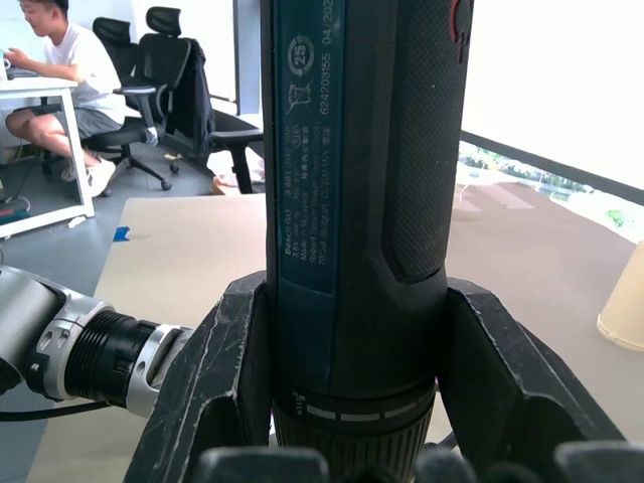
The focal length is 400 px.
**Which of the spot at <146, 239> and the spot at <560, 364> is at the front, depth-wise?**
spot at <560, 364>

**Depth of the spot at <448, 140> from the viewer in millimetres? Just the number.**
67

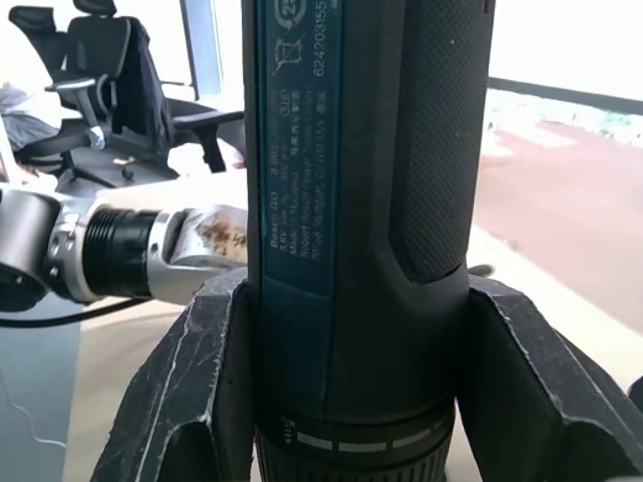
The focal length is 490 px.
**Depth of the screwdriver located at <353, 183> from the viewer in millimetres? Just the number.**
64

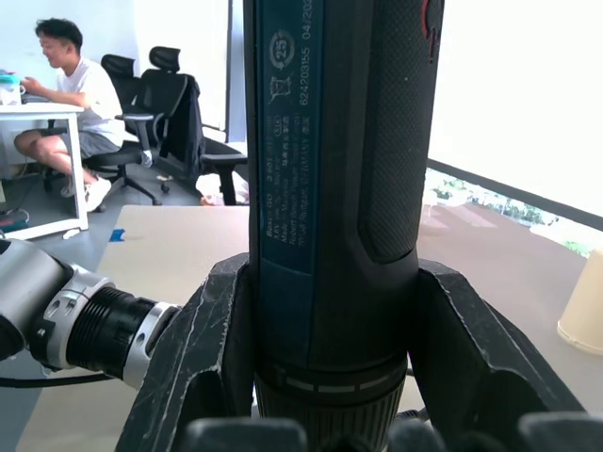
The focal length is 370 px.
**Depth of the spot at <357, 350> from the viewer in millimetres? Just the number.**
74

